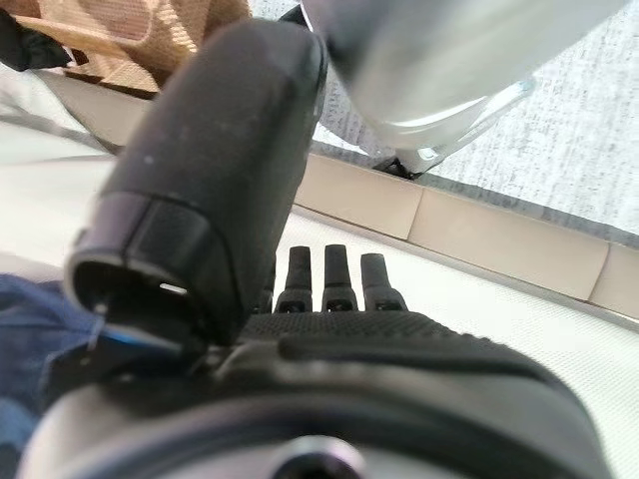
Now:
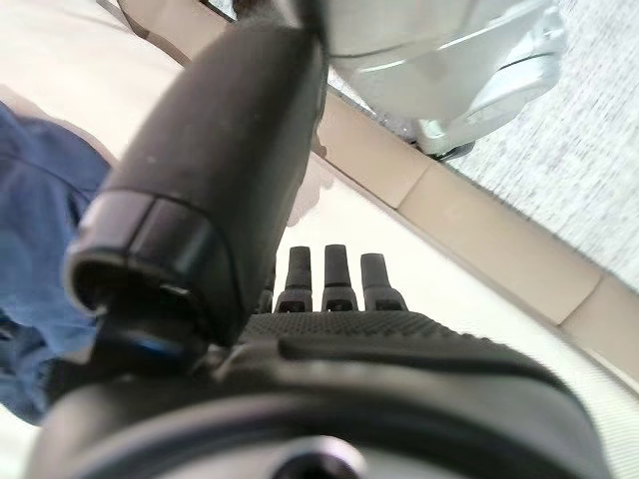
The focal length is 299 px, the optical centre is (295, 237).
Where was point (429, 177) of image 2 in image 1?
[424, 203]
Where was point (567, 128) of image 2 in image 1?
[524, 110]
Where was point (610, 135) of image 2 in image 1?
[564, 105]
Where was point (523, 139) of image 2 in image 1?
[488, 131]
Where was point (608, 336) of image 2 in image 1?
[630, 296]
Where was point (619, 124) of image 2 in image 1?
[568, 94]
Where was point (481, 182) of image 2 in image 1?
[463, 180]
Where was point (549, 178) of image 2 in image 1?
[523, 159]
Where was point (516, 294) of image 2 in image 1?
[538, 285]
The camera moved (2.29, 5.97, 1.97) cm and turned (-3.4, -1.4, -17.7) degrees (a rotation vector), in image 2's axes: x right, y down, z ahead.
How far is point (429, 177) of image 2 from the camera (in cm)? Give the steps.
Same point in image 1: (424, 203)
Lens distortion: small
Corrected for the turn = (424, 203) rotated by (3.4, 1.4, 17.7) degrees = (440, 227)
Disparity in y = 227 - 177 = 50 px
Pixels from centre = 227 - 237 = -10 px
Depth = (focal length × move down - pixels from centre × move ahead) / disparity = (299 × 5.97 - (-10) × 1.97) / 50 = (1785.03 - (-19.7)) / 50 = 1804.73 / 50 = 36.1 cm
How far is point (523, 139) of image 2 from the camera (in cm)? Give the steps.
Same point in image 1: (488, 131)
Lens distortion: small
Corrected for the turn = (488, 131) rotated by (3.4, 1.4, 17.7) degrees = (529, 177)
Disparity in y = 177 - 139 = 38 px
Pixels from centre = 177 - 237 = -60 px
Depth = (focal length × move down - pixels from centre × move ahead) / disparity = (299 × 5.97 - (-60) × 1.97) / 38 = (1785.03 - (-118.2)) / 38 = 1903.23 / 38 = 50.1 cm
